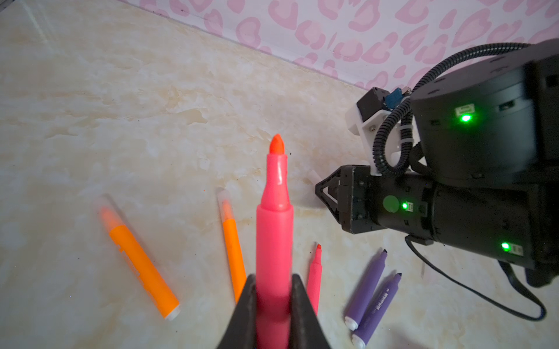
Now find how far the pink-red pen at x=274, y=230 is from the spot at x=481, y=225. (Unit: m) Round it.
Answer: 0.15 m.
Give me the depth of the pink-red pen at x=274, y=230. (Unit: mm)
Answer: 72 mm.
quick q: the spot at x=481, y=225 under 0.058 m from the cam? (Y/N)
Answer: N.
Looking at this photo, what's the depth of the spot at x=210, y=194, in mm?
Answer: 251 mm.
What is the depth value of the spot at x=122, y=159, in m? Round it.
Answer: 0.23 m.
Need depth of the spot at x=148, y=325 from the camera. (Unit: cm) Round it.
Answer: 18 cm.
